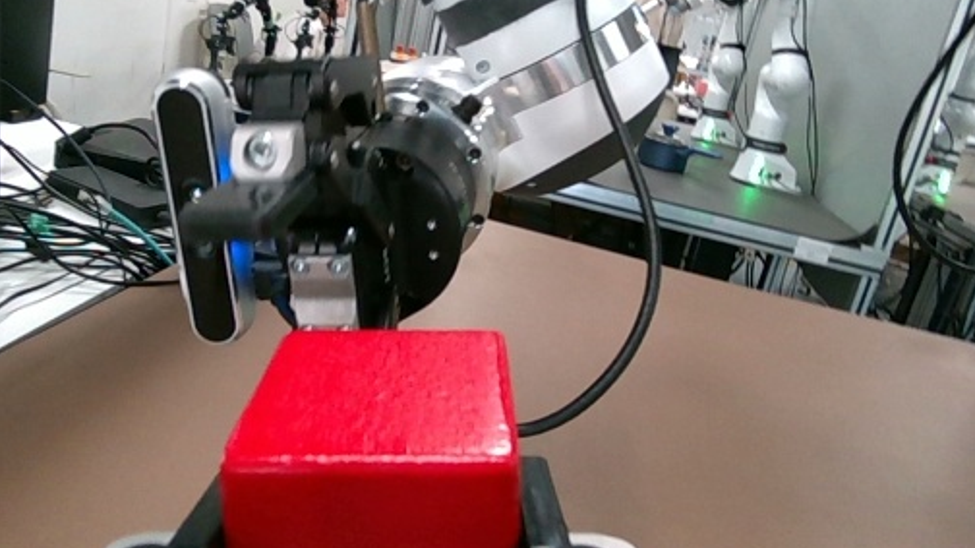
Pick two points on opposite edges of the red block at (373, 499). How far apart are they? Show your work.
Physical span ≈ 4.7 cm
Endpoints: (223, 499), (519, 499)
Span in the image = 519 − 223 = 296 px
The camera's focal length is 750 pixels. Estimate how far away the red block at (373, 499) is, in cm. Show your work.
Depth = focal length × physical span / span in the image = 750 × 4.7 / 296 = 11.9 cm
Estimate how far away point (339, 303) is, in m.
0.314
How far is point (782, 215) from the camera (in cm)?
210.4
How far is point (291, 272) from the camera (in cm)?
31.3
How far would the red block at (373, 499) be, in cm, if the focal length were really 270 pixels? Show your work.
Depth = focal length × physical span / span in the image = 270 × 4.7 / 296 = 4.3 cm
